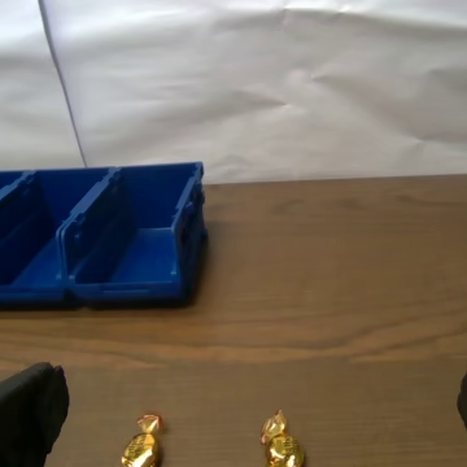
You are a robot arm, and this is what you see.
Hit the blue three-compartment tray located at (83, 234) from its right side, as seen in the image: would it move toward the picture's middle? no
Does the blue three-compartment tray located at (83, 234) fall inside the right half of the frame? no
